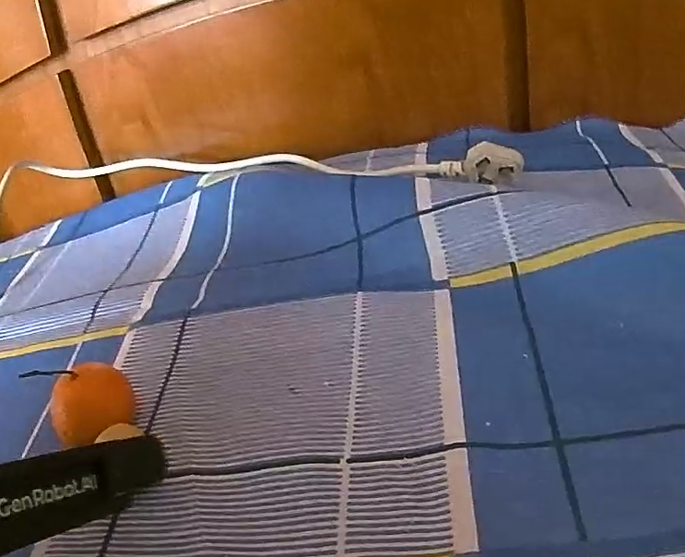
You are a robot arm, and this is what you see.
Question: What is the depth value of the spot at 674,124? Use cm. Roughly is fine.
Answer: 43 centimetres

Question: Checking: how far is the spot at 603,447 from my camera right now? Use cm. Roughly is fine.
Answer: 18 centimetres

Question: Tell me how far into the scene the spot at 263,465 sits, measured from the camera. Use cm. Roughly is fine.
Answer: 20 centimetres

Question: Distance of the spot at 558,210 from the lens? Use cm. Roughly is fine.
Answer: 27 centimetres

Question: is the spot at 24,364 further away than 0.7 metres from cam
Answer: no

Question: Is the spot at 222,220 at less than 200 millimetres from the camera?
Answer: no

